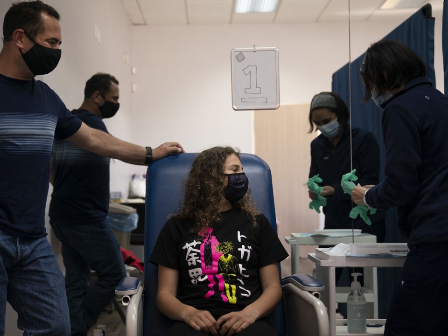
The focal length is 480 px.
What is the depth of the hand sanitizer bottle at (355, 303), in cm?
184.4
